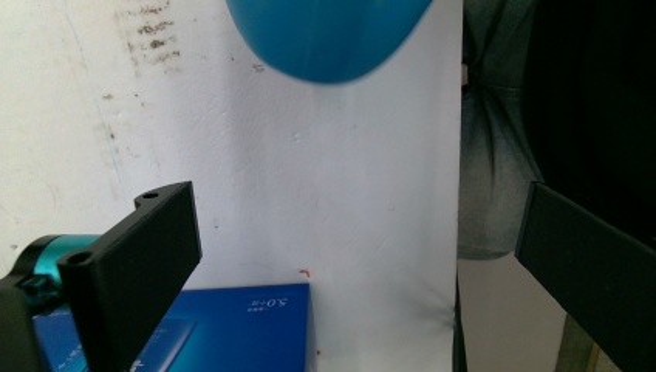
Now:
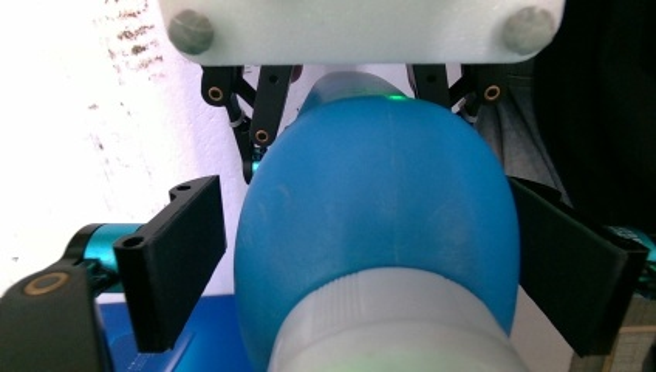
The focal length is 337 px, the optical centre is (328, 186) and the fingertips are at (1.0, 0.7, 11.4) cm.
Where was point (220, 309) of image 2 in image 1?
[225, 302]
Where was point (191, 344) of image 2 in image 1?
[193, 333]
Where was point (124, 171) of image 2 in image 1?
[133, 161]
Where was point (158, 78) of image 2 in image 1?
[174, 72]
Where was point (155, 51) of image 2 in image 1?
[173, 47]
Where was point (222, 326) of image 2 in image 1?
[225, 317]
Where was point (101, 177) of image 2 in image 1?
[110, 166]
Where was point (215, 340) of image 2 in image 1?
[219, 329]
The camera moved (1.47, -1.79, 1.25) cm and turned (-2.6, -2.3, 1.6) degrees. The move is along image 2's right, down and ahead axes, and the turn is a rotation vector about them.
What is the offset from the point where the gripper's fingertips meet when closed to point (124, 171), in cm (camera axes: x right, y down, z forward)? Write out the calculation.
In image 1: (133, 161)
Lens distortion: small
Corrected for the turn = (133, 161) rotated by (2.6, 2.3, -1.6) degrees = (149, 151)
Shift in x = 149 − 124 = 25 px
Pixels from centre = 149 − 328 = -179 px
Depth = (focal length × move right − pixels from centre × move ahead) / shift = (337 × 1.47 − (-179) × 1.25) / 25 = (495.39 − (-223.75)) / 25 = 719.14 / 25 = 28.8 cm
Right of the camera ≈ -17.6 cm
Down from the camera ≈ -1.3 cm
Offset = (right, down, depth) − fingertips = (-17.6, -1.3, 28.8) − (1.0, 0.7, 11.4) = (-18.6, -2.0, 17.4) cm
Between the fingers? no
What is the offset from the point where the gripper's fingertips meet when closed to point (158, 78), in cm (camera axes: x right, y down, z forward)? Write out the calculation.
In image 1: (174, 72)
Lens distortion: small
Corrected for the turn = (174, 72) rotated by (2.6, 2.3, -1.6) degrees = (184, 61)
Shift in x = 184 − 158 = 26 px
Pixels from centre = 184 − 328 = -144 px
Depth = (focal length × move right − pixels from centre × move ahead) / shift = (337 × 1.47 − (-144) × 1.25) / 26 = (495.39 − (-180)) / 26 = 675.39 / 26 = 26.0 cm
Right of the camera = (x − centre x) × depth / focal length = (158 − 328) × 26.0 / 337 = -13.1 cm
Down from the camera = (y − centre y) × depth / focal length = (78 − 186) × 26.0 / 337 = -8.3 cm
Offset = (right, down, depth) − fingertips = (-13.1, -8.3, 26.0) − (1.0, 0.7, 11.4) = (-14.1, -9.0, 14.6) cm
Between the fingers? no
